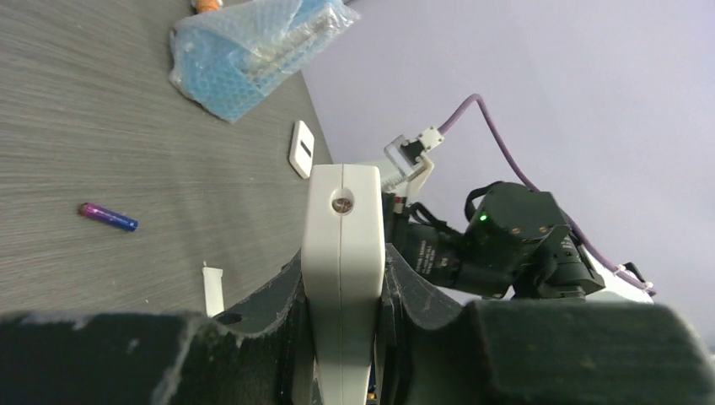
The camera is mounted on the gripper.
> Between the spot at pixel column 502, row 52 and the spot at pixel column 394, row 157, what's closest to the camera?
The spot at pixel column 394, row 157
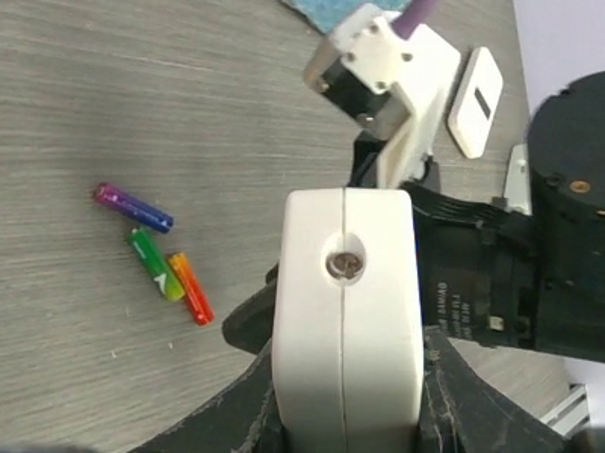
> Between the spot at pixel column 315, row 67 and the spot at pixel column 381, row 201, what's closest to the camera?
The spot at pixel column 381, row 201
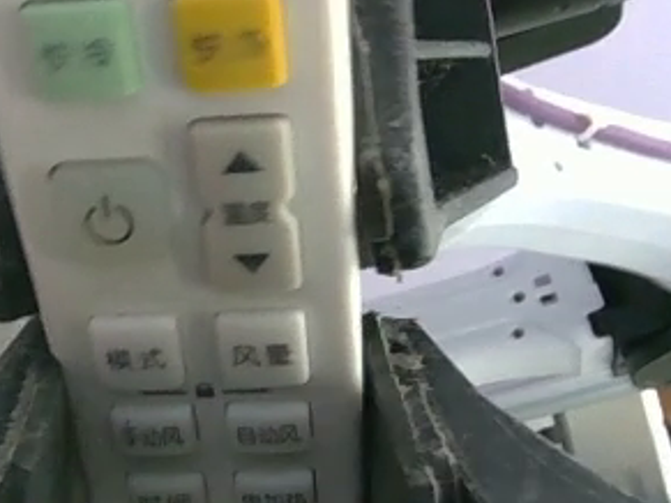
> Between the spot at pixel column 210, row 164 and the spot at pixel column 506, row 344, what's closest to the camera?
The spot at pixel column 210, row 164
